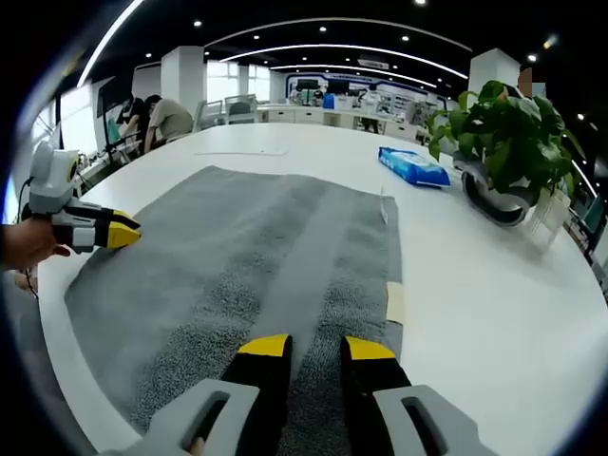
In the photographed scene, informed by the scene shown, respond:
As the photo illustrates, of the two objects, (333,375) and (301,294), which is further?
(301,294)

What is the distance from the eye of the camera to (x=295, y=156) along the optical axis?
419 millimetres

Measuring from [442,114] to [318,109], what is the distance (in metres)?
2.37

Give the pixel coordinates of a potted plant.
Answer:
(503, 133)

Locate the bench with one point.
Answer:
(494,285)

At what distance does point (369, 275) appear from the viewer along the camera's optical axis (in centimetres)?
16.4

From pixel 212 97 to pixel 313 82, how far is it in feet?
8.63

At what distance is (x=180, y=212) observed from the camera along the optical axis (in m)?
0.23

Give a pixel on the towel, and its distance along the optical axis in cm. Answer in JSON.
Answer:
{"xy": [247, 256], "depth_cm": 17.3}

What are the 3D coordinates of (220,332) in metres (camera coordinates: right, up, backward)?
(-0.059, -0.058, -0.111)

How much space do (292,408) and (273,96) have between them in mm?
6852

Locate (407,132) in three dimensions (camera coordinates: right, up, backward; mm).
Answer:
(1203, 1396, -2055)

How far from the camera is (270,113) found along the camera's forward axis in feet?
7.40

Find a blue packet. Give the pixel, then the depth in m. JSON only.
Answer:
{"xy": [413, 166], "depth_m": 0.337}

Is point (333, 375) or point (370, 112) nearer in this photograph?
point (333, 375)

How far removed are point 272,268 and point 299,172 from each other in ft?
0.75

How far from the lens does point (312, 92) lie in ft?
13.55

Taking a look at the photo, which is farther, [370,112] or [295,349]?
[370,112]

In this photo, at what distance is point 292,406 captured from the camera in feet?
0.26

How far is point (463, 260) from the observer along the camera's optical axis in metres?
0.18

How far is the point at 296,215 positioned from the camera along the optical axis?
0.23 meters
